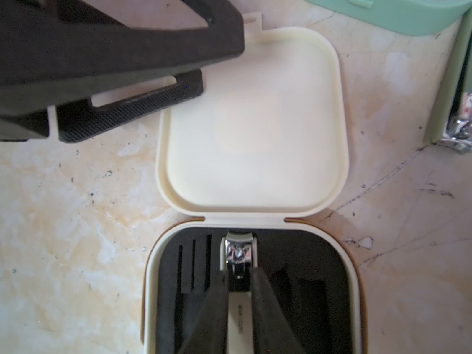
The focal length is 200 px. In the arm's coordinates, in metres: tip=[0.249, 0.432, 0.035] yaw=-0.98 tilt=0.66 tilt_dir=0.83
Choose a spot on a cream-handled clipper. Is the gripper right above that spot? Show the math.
Cream-handled clipper: at (239, 255)
Going straight down, the gripper lands at: (238, 285)
Gap right in the image ≈ 0.001 m
Gap up in the image ≈ 0.012 m
Image right, in the arm's axes = (cos(yaw), sin(yaw)) = (cos(-0.98), sin(-0.98)) = (0.557, -0.830)
Image up, in the arm's axes = (-sin(yaw), cos(yaw)) = (0.830, 0.557)
Move = gap right · image right + gap up · image up = 0.001 · (0.557, -0.830) + 0.012 · (0.830, 0.557) = (0.011, 0.006) m
Goal = tip + move = (0.249, 0.432) + (0.011, 0.006) = (0.260, 0.438) m
Length of the move = √(0.011² + 0.006²) = 0.013 m
Lined up (within 0.02 m)? 0.013 < 0.02, so yes
